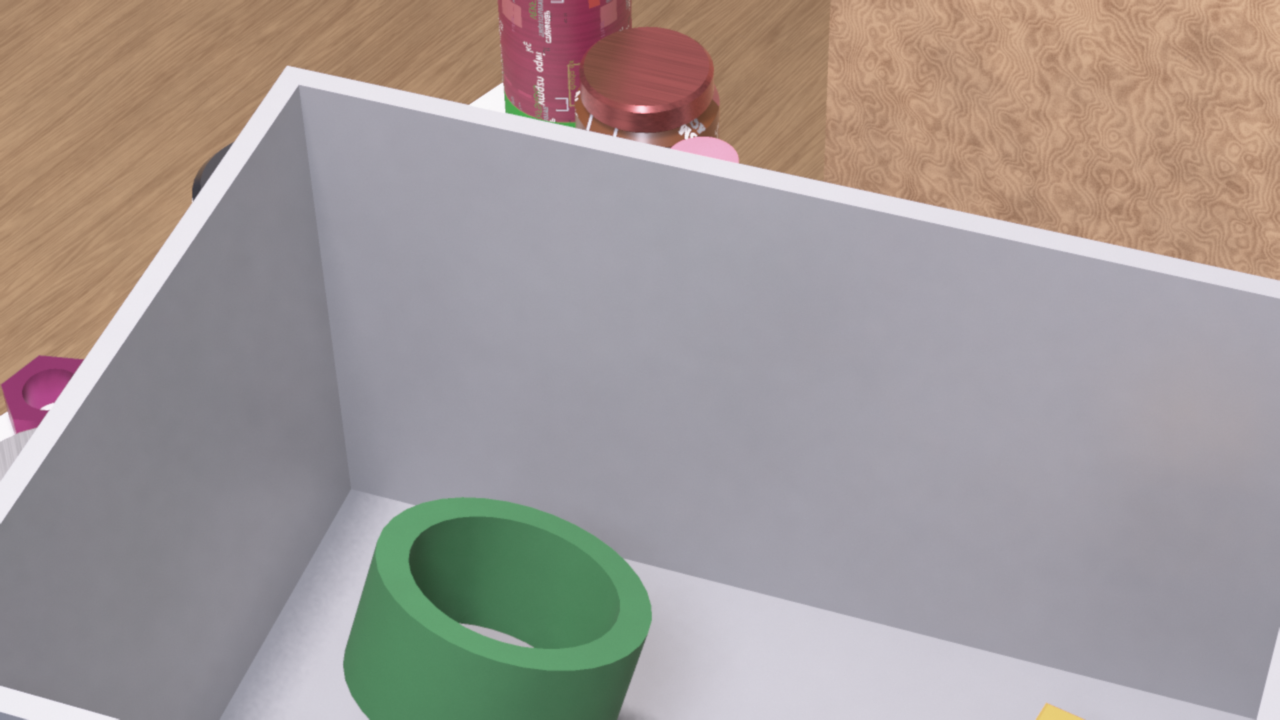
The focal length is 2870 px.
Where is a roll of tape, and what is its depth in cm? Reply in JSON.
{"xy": [503, 591], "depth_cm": 104.2}
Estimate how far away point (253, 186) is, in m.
1.02
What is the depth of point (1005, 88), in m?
1.55
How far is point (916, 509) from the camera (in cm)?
108.4
